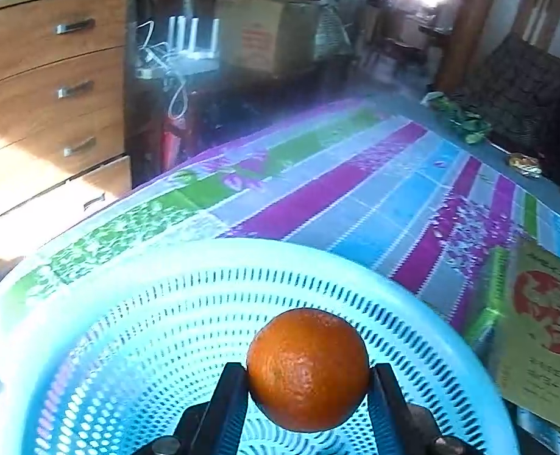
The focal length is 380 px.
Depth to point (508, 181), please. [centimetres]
Depth: 92.2 centimetres.
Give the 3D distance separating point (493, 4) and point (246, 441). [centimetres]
They're about 225.3 centimetres apart.
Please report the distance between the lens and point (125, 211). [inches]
It's roughly 18.7 inches from the lens.
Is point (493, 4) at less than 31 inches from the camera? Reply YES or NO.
NO.
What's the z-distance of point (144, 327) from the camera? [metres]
0.274 metres from the camera.
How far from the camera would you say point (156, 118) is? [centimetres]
125.9 centimetres, roughly.
